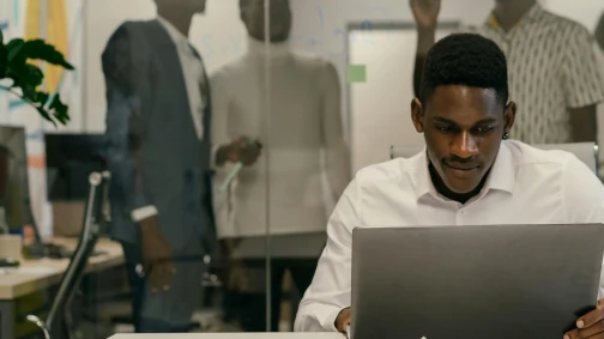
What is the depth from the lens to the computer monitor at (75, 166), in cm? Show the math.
Edge pixels: (75, 133), (75, 200)
Physical size across the view ≈ 25.4 cm
Size in the image = 200 - 133 = 67 px
Focal length ≈ 1050 px
Distance = focal length × physical size / size in the image = 1050 × 25.4 / 67 = 398.1 cm
